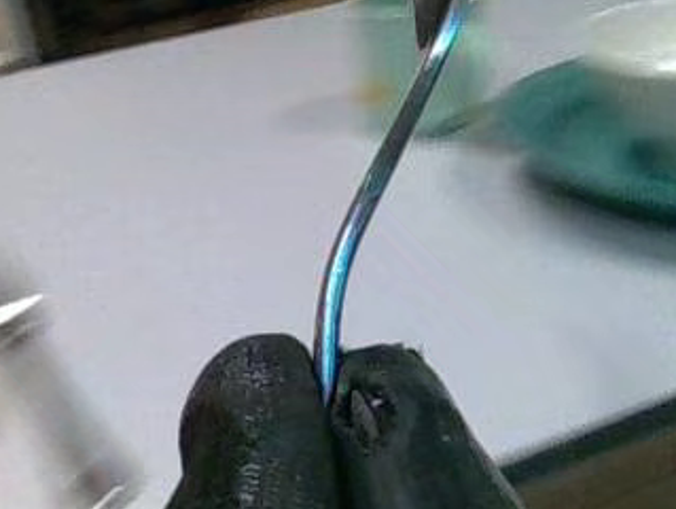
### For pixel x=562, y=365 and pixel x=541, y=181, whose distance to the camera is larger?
pixel x=541, y=181

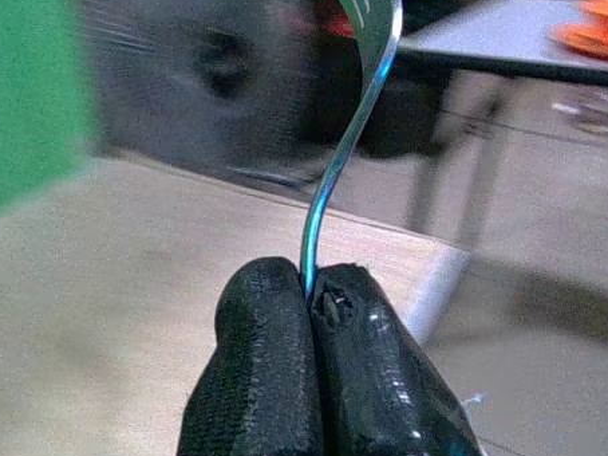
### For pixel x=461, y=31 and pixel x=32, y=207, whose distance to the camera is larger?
pixel x=461, y=31

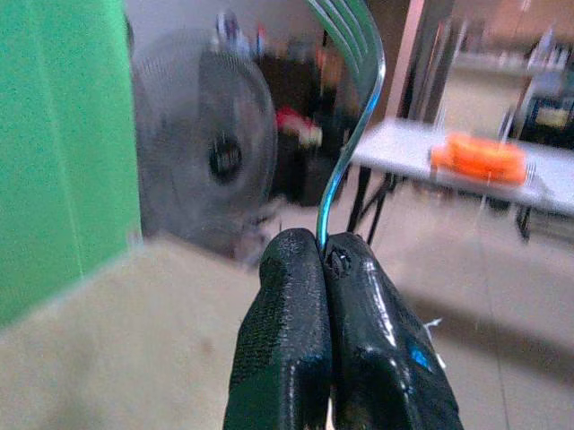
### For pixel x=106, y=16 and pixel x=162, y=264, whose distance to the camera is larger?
pixel x=162, y=264

